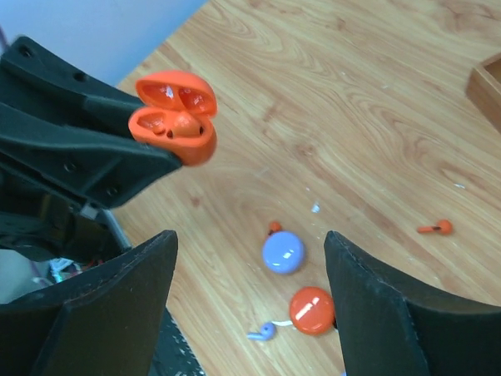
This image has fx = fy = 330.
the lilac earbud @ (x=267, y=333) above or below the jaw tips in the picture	below
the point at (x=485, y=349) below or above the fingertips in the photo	below
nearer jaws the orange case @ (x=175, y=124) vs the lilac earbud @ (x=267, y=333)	the orange case
